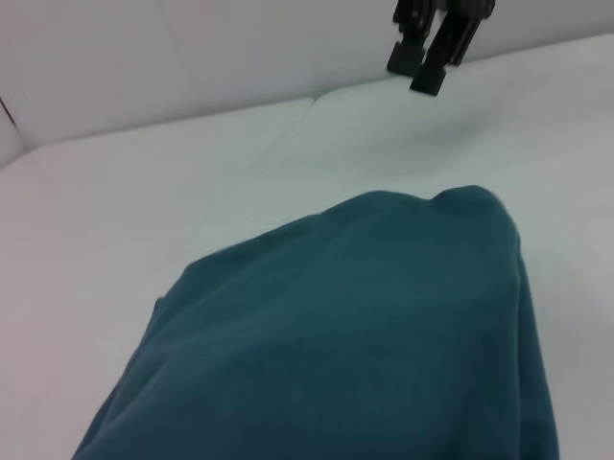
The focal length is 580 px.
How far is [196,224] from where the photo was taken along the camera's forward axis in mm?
550

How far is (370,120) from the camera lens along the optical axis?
636mm

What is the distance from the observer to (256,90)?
0.821 meters

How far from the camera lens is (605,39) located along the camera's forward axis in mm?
608

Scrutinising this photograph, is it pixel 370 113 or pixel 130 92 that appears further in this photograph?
pixel 130 92

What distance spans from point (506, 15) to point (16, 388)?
600mm

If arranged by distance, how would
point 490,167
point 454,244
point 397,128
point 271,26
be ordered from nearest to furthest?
point 454,244 → point 490,167 → point 397,128 → point 271,26

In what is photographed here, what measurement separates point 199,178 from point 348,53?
25.6 centimetres

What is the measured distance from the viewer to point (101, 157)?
0.852 metres

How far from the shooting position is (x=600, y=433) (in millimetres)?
237

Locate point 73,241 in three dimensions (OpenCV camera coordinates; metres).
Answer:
(-0.233, 0.008, 0.605)

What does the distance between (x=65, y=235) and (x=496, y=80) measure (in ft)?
1.580

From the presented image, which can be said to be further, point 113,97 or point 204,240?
point 113,97

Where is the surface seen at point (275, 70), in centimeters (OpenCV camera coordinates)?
(-3.3, -22.1, 79.2)

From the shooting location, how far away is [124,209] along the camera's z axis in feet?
2.114

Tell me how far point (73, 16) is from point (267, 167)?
43.5 centimetres

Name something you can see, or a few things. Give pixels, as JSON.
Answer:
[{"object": "blue shirt", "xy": [356, 344]}]

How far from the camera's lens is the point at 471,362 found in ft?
0.728
